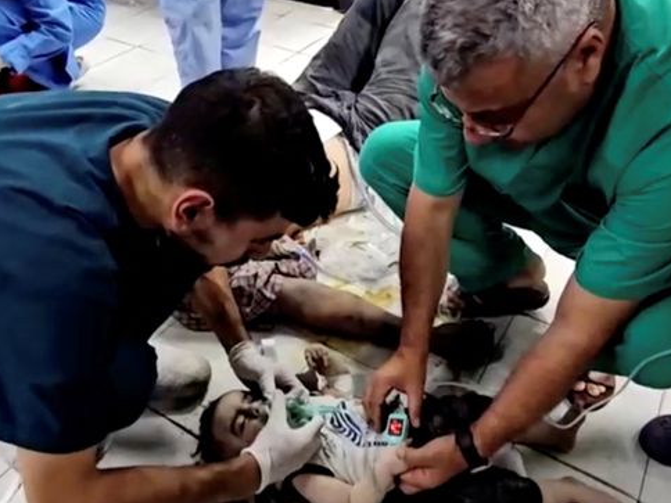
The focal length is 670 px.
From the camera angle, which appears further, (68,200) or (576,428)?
(576,428)

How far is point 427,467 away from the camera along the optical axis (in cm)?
101

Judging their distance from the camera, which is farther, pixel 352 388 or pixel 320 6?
pixel 320 6

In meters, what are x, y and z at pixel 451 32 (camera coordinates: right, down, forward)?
(0.12, -0.23, 0.71)

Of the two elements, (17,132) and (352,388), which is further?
(352,388)

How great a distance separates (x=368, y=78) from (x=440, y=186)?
945 millimetres

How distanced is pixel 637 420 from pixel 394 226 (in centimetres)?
72

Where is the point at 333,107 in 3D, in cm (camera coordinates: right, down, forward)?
(-1, -38, 176)

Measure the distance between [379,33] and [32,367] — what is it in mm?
1498

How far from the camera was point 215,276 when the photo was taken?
1.25 meters

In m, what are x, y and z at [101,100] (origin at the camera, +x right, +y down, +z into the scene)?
(-0.32, -0.20, 0.91)

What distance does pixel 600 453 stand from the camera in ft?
4.05

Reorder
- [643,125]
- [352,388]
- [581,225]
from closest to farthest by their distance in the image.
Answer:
1. [643,125]
2. [581,225]
3. [352,388]

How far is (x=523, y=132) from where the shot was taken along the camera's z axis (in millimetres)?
837

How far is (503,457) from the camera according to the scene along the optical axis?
3.81ft

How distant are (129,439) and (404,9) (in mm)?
1321

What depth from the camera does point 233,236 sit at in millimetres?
769

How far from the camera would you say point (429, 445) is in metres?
1.01

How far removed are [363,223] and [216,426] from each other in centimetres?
79

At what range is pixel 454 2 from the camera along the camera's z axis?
0.72 m

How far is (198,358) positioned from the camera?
4.40 feet

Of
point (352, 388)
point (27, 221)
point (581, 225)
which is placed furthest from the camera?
point (352, 388)

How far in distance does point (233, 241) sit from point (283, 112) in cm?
16
